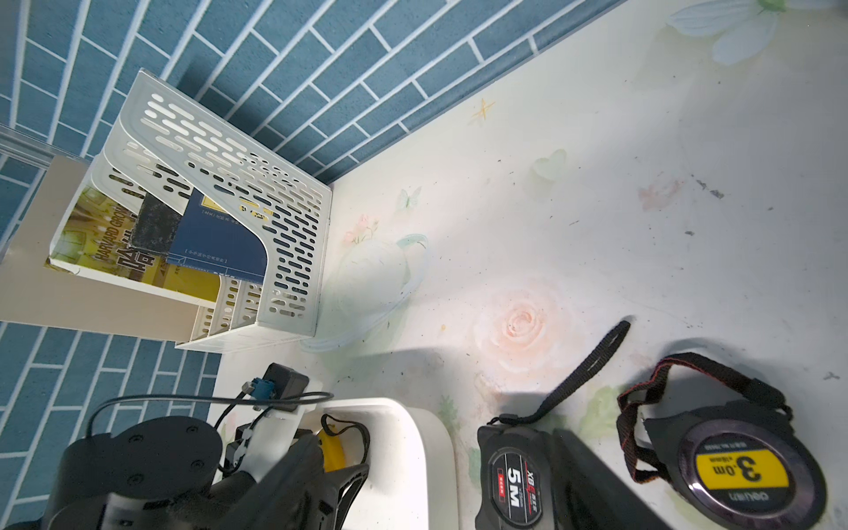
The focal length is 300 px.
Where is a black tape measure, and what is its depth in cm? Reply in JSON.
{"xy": [728, 453], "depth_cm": 16.0}
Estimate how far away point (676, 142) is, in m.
0.25
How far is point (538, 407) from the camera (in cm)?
25.5
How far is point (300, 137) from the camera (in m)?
0.52
